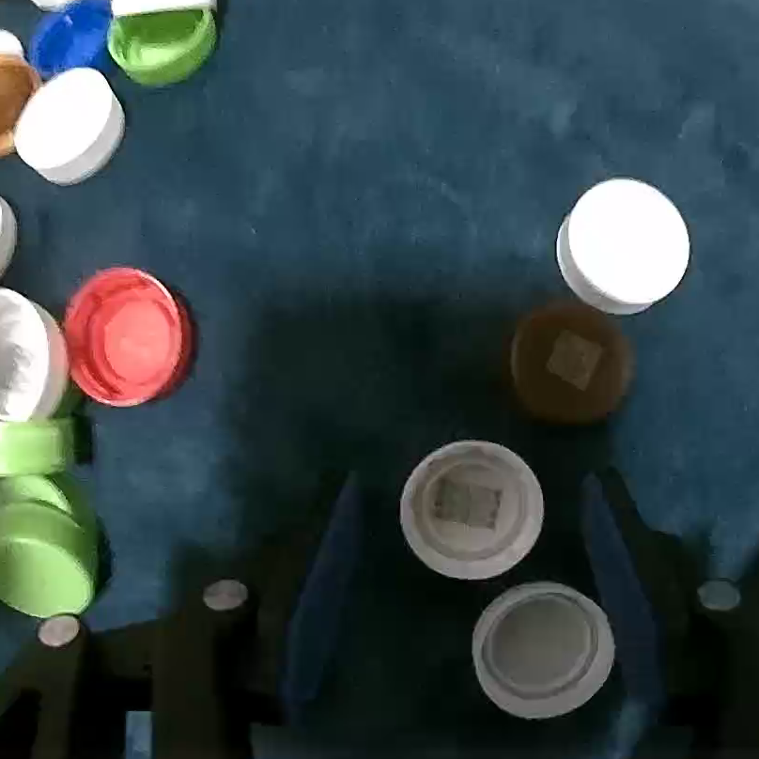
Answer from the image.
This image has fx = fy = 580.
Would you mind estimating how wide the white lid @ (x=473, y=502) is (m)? About 0.028 metres.
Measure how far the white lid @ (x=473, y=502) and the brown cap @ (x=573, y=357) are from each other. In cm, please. About 3.6 centimetres.
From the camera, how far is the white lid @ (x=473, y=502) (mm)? About 114 millimetres.
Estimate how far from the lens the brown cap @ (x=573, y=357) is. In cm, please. About 11.9 centimetres.
